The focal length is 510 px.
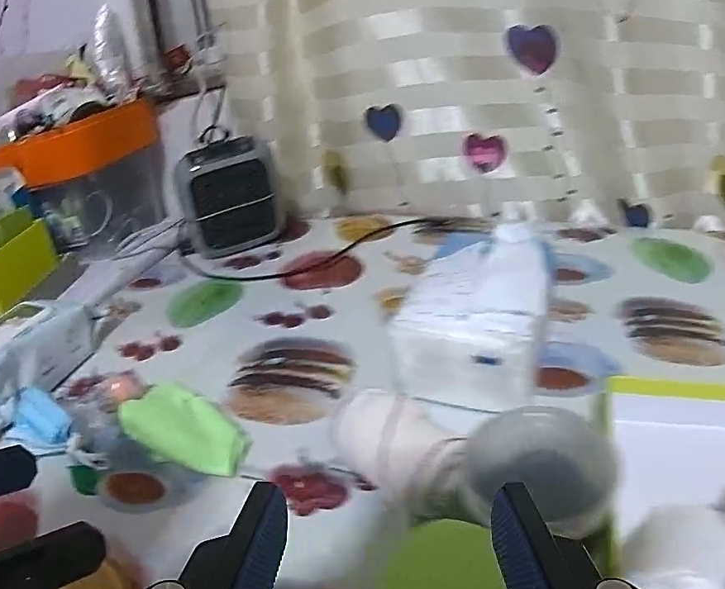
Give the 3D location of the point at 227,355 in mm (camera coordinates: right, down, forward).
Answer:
(-108, 47, 397)

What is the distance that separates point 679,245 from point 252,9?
1.796 feet

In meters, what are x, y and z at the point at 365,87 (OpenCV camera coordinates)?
(0.002, -0.246, 0.567)

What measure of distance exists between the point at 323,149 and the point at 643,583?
610 millimetres

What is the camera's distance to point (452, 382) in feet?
0.97

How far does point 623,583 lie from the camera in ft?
0.22

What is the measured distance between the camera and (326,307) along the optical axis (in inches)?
17.47

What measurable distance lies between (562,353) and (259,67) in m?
0.47

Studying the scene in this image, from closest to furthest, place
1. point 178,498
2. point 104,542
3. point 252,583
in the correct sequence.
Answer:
point 252,583
point 104,542
point 178,498

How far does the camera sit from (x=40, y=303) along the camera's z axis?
41.1 cm

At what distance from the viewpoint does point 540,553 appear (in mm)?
81

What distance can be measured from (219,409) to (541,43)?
1.693 feet

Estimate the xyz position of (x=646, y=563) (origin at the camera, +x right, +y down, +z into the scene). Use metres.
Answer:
(0.099, 0.091, 0.138)

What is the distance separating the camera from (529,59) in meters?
0.53

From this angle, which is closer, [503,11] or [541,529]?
[541,529]

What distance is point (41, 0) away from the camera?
2.190ft

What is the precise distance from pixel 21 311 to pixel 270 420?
27.8 cm

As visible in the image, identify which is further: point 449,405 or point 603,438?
point 449,405

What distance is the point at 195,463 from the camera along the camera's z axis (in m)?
0.28

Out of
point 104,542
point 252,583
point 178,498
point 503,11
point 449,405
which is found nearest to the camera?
point 252,583

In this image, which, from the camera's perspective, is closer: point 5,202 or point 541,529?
point 541,529

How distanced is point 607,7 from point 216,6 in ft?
1.45

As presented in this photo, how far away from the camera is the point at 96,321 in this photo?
44.0 centimetres
